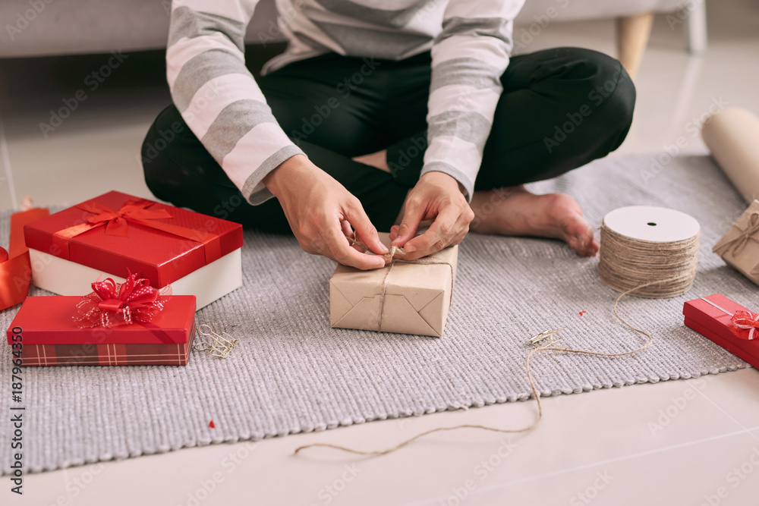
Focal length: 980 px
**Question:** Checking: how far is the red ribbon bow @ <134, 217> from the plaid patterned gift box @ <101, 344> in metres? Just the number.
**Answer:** 0.2

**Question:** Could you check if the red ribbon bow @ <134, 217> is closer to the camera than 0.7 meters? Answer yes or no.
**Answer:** No

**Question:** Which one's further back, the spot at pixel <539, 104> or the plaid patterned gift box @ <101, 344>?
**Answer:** spot at pixel <539, 104>

